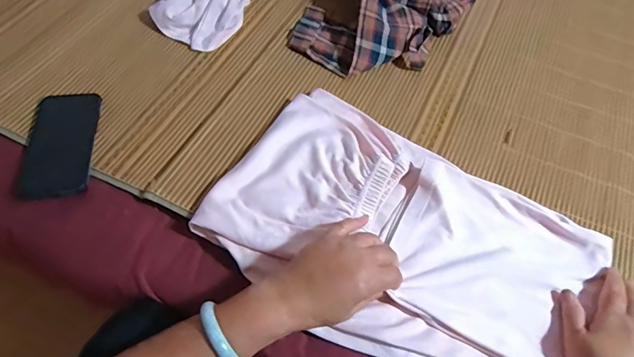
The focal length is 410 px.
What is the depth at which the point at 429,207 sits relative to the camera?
506 millimetres

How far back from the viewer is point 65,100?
586 mm

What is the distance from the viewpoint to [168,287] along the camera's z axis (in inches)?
18.41

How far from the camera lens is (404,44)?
65.2cm

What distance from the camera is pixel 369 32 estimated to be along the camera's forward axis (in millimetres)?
635

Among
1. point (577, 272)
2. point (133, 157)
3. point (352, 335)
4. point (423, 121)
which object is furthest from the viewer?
point (423, 121)

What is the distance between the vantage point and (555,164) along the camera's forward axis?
1.913ft

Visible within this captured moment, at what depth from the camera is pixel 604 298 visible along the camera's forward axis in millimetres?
447

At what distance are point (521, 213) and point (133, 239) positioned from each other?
1.553 ft

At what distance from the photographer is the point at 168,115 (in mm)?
583

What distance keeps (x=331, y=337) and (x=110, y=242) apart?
11.13 inches

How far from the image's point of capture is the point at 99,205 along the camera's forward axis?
0.51 meters

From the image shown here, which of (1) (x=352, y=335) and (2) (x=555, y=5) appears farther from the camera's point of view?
(2) (x=555, y=5)

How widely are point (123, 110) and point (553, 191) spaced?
1.973 feet

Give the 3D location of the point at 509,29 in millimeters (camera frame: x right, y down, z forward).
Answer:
(333, -256, 732)

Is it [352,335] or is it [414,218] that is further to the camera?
[414,218]

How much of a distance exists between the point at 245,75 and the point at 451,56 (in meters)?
0.33

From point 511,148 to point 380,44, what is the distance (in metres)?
0.25

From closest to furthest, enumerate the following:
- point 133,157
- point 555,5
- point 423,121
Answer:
point 133,157
point 423,121
point 555,5

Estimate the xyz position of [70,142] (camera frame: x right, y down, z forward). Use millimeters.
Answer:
(-321, -46, 544)

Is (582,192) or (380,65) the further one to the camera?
(380,65)

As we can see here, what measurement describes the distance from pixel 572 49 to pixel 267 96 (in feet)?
1.74

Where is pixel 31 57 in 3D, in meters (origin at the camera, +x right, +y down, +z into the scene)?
(-0.423, -0.178, 0.625)
